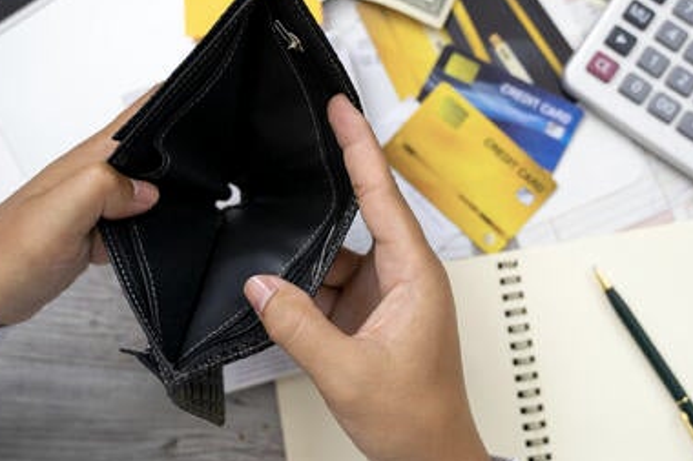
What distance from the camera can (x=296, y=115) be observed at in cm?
50

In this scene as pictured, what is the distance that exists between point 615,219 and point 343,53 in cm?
22

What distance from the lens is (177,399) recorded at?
0.50 meters

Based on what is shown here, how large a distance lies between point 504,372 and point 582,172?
149 mm

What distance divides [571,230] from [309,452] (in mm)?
234

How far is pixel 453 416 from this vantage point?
511 mm

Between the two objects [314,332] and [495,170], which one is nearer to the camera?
[314,332]

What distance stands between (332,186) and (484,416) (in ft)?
0.68

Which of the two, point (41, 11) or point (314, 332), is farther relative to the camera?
point (41, 11)

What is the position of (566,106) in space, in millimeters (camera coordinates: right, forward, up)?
(154, 638, 87)

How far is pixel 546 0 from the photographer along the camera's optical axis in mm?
649

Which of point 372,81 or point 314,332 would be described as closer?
point 314,332

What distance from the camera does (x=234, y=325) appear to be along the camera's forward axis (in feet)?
1.68

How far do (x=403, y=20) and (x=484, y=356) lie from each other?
0.80ft

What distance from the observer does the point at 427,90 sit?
65 cm

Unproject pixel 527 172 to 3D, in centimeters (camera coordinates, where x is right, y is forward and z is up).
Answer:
(13, 63, 4)

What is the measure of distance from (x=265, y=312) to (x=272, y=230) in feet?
0.25

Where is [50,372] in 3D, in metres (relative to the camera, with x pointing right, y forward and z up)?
(-0.21, 0.67, -0.10)

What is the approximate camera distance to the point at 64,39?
25.6 inches

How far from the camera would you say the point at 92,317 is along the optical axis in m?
0.67

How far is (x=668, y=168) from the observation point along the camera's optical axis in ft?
2.07
